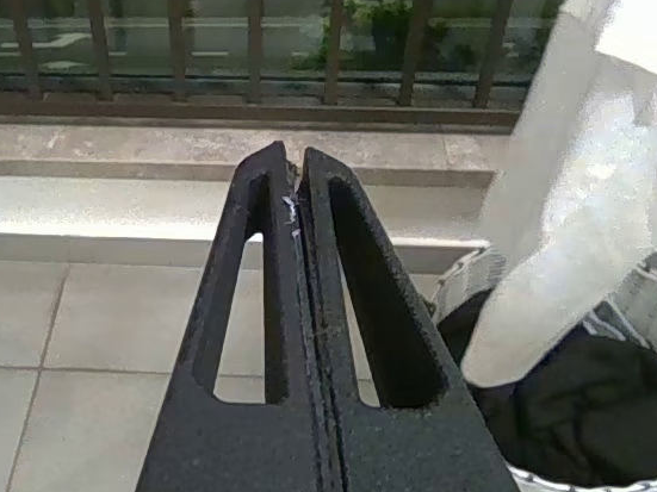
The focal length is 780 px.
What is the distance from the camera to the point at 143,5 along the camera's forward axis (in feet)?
3.823

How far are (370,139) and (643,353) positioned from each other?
0.522m

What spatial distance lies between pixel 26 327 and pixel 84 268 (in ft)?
0.513

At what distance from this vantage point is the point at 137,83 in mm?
1271

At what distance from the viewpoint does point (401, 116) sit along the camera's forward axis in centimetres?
129.5

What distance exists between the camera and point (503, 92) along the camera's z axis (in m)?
1.318

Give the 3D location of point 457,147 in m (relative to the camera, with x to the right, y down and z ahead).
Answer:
(0.205, -0.166, 1.313)

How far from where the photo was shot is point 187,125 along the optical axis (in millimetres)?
1296

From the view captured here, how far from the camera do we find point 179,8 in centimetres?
116.1

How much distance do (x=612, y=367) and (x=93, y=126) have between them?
0.862 metres

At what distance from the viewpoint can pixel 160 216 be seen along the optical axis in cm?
135.9

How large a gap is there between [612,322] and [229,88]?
67.4 centimetres

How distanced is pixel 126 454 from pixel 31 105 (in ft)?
1.932

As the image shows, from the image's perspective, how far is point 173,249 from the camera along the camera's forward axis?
140.5cm

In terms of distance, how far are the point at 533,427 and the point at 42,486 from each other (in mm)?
705

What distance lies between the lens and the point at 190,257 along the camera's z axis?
4.616ft

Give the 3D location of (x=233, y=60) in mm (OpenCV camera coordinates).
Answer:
(-157, -304, 1247)

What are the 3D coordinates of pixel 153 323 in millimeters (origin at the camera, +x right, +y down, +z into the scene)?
(-310, 133, 1351)
